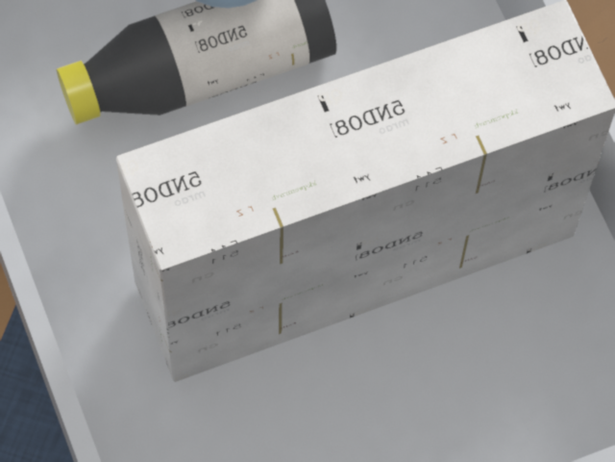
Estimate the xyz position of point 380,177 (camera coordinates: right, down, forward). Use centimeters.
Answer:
(3.1, -2.3, 100.1)

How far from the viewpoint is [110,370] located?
1130 mm

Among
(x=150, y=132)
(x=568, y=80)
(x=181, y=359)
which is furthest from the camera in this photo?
(x=150, y=132)

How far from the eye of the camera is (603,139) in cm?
104.6

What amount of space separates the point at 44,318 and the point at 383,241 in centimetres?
16.0

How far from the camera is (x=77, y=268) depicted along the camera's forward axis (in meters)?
1.153

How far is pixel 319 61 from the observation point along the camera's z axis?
1.202 meters

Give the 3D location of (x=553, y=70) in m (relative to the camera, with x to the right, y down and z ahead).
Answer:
(0.109, -0.071, 1.021)

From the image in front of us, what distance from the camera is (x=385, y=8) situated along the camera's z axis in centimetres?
121.5

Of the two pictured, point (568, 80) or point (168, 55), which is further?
point (168, 55)

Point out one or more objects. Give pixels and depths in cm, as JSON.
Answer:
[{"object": "box", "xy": [364, 189], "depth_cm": 99.9}]

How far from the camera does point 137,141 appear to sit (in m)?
1.183

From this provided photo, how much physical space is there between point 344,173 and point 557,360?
189 mm

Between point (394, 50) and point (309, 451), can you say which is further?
point (394, 50)

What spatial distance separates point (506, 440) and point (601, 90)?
0.191m

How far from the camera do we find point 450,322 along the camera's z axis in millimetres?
1139

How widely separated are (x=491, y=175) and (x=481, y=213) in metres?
0.044

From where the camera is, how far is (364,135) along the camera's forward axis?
100.8 centimetres
